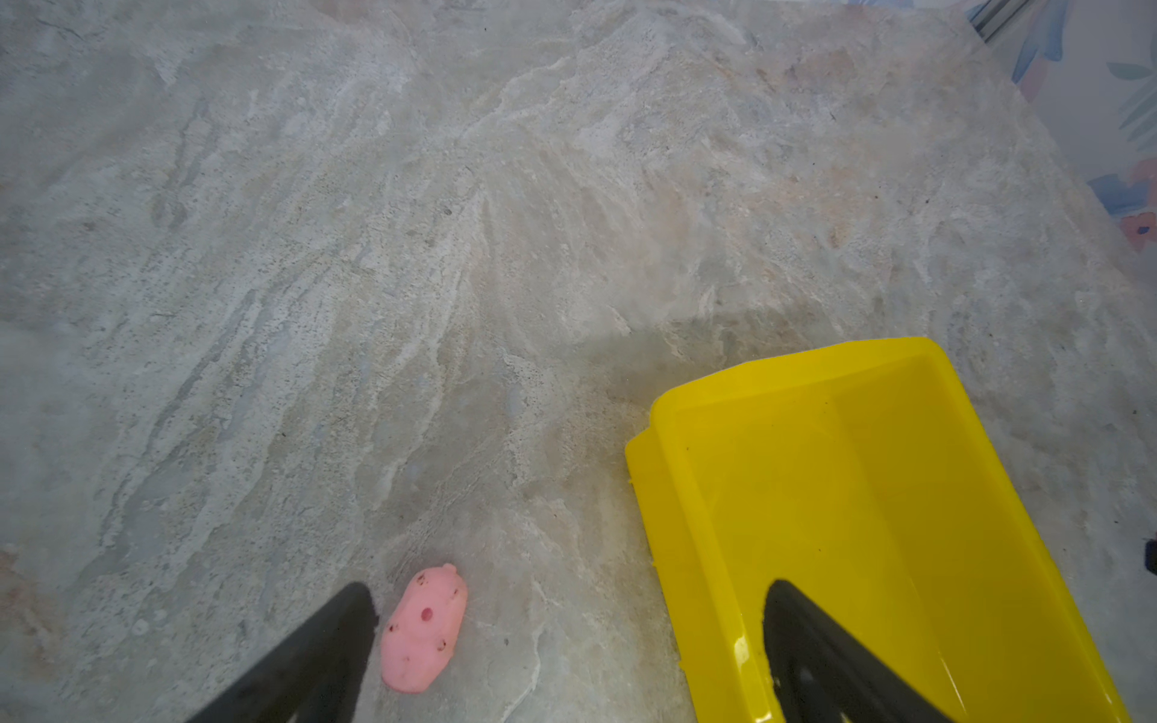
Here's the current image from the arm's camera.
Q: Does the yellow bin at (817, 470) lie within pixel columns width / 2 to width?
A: yes
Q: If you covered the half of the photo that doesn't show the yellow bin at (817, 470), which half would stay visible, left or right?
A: right
